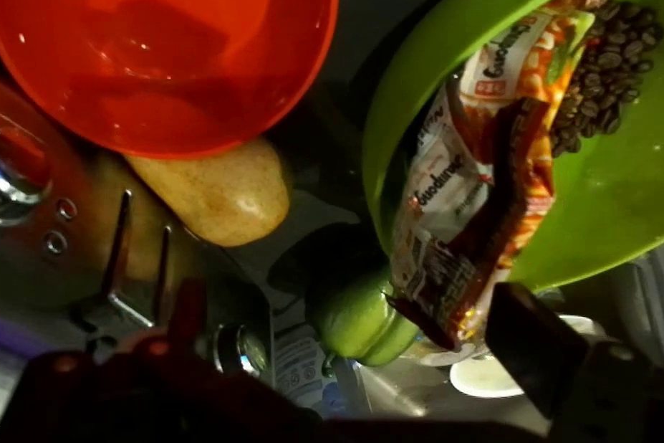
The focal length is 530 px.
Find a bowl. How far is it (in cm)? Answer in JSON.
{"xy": [168, 70], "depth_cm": 27.1}
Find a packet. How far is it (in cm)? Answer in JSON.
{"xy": [480, 190], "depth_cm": 18.8}
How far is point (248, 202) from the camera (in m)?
0.28
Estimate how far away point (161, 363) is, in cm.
11.0
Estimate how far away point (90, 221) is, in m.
0.24
